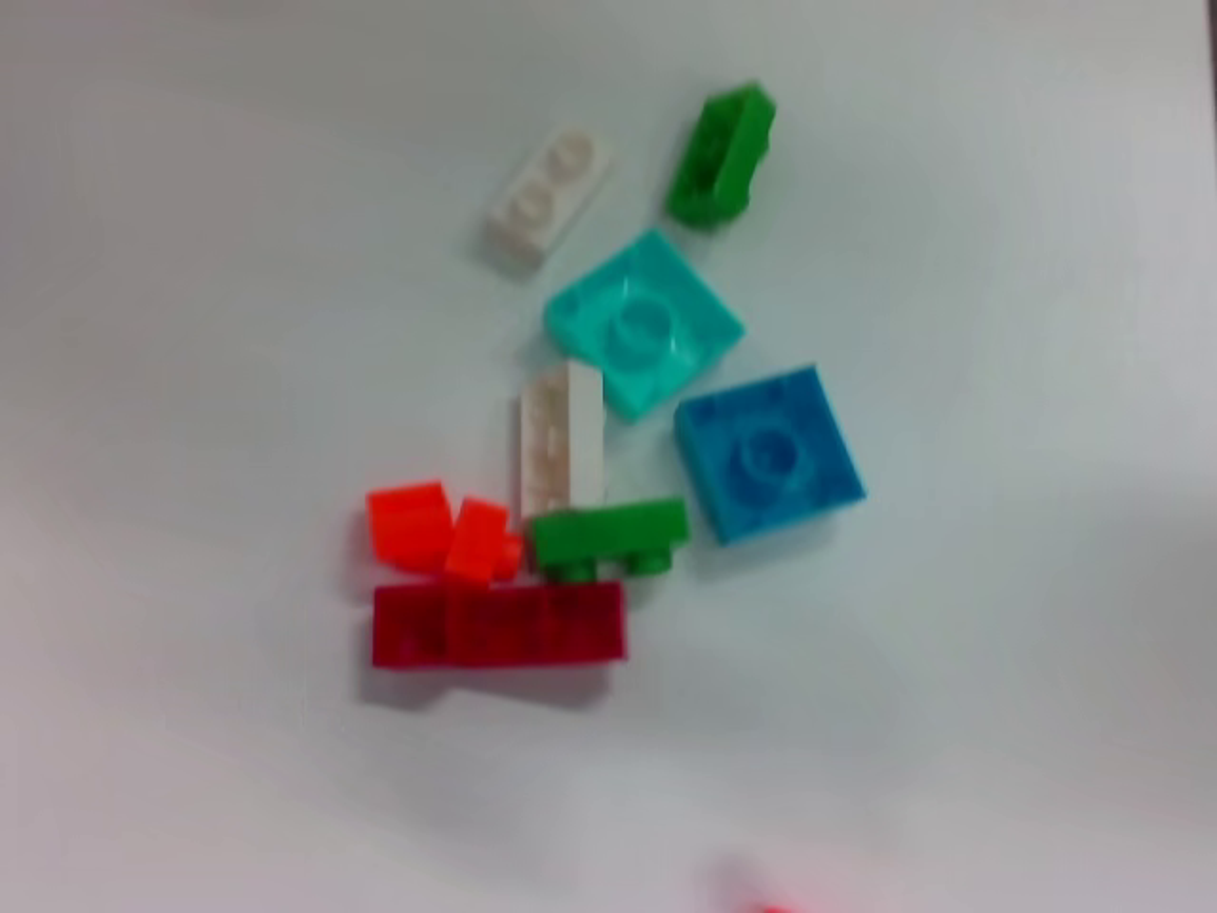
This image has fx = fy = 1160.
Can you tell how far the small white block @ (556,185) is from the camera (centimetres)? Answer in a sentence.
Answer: From the viewpoint of this photo, the small white block @ (556,185) is 25.3 centimetres away.
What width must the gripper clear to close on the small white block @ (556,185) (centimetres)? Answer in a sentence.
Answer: Side to side, the width of the small white block @ (556,185) is about 1.6 centimetres.
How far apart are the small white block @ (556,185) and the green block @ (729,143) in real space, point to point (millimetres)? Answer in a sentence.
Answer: The green block @ (729,143) lies at a distance from the small white block @ (556,185) of about 41 millimetres.
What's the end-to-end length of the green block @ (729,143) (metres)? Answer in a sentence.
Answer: Taking its longest dimension, the green block @ (729,143) measures about 0.034 metres.
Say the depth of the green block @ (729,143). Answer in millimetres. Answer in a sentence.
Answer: The camera sees the green block @ (729,143) at a depth of 261 millimetres.
